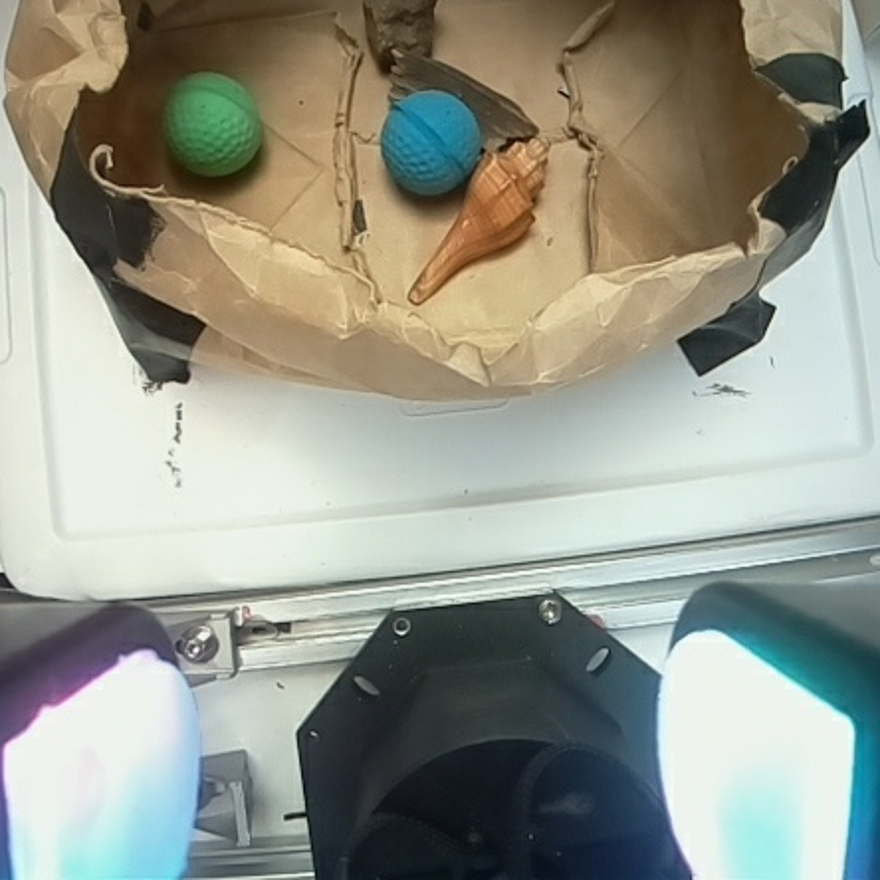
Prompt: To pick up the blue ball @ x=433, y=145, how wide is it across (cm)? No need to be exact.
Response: The breadth of the blue ball @ x=433, y=145 is about 4 cm.

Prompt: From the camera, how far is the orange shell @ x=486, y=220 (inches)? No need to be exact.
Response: The distance from the camera to the orange shell @ x=486, y=220 is 11 in.

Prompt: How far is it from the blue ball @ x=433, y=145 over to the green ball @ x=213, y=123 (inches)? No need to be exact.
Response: The direct distance between the blue ball @ x=433, y=145 and the green ball @ x=213, y=123 works out to 3 in.

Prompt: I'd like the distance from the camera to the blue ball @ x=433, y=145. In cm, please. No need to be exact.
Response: The blue ball @ x=433, y=145 has a depth from the camera of 25 cm.

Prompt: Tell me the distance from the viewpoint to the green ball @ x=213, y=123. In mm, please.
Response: Seen from the camera, the green ball @ x=213, y=123 lies at a depth of 253 mm.

